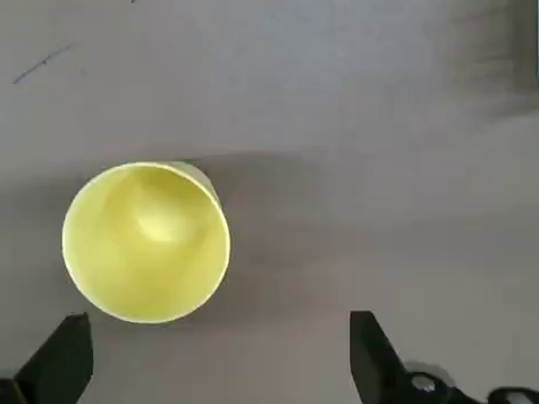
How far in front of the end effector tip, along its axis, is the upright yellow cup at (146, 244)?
Around 11.1 cm forward.
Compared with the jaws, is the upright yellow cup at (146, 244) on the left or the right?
That's left.
